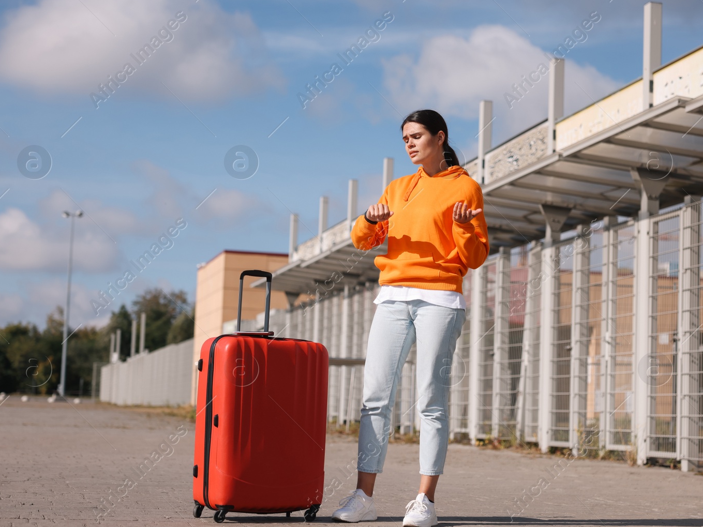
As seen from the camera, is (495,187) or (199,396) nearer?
(199,396)

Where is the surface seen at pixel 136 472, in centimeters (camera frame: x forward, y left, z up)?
(775, 180, -175)

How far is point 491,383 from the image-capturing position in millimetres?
16496

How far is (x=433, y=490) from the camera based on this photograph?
16.0ft

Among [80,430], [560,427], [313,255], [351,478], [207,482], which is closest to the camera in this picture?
[207,482]

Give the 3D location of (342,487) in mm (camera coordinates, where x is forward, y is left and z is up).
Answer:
(7147, 72, -1730)

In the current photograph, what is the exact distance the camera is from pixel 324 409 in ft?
16.4

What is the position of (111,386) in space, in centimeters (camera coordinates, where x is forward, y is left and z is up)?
(7727, 2007, -1025)

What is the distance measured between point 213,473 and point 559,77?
8.89 meters

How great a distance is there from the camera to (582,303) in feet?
44.0

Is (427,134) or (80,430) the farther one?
(80,430)

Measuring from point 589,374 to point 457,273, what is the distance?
8.78 metres

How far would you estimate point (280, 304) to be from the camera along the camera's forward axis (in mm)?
41380

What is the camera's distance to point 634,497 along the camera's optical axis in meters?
7.24

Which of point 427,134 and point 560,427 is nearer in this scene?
point 427,134

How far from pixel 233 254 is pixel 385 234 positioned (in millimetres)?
33388

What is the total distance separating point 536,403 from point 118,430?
762 cm

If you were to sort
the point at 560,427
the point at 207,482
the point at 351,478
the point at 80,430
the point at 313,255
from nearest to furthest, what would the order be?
the point at 207,482
the point at 351,478
the point at 560,427
the point at 80,430
the point at 313,255

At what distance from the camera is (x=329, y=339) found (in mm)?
25459

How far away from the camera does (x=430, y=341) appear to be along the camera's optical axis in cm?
490

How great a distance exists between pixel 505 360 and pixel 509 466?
5317 millimetres

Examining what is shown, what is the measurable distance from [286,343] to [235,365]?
0.31m

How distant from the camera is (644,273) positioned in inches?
462
